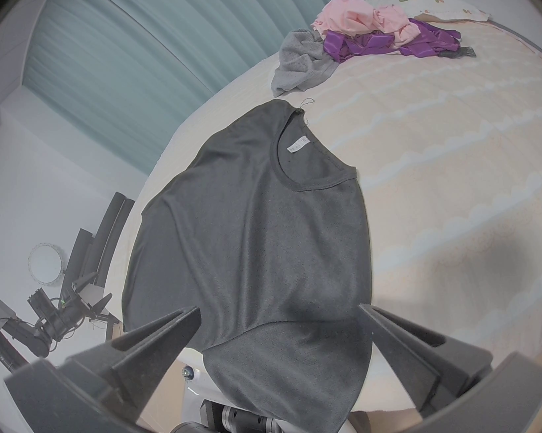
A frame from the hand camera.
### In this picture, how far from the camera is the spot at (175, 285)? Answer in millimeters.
250 millimeters

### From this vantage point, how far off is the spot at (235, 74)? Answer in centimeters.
119.3 centimeters

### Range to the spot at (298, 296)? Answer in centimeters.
13.6 centimeters

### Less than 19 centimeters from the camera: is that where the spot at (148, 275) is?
Nope

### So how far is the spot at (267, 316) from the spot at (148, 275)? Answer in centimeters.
34.2 centimeters

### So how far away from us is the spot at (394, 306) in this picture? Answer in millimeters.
97 millimeters

